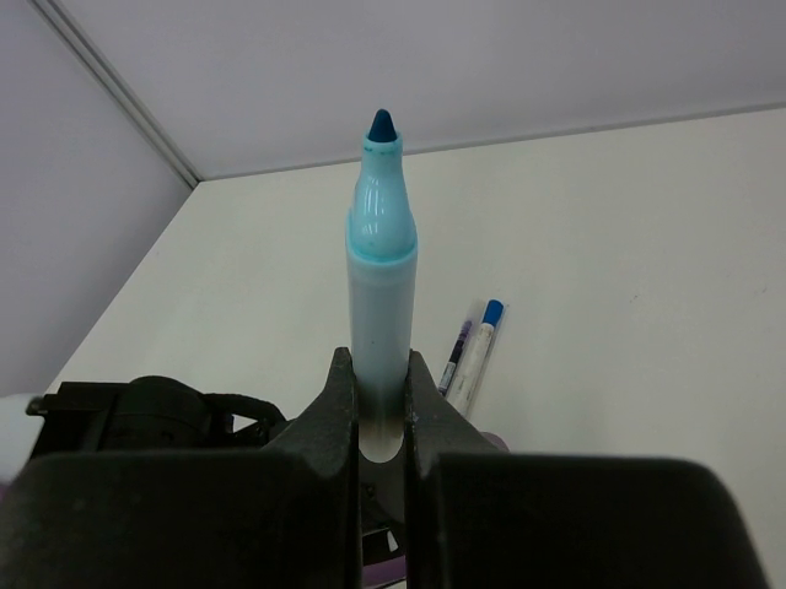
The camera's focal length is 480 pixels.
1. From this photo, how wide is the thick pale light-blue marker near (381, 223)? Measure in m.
0.013 metres.
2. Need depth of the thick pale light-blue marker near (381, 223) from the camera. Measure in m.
0.085 metres.
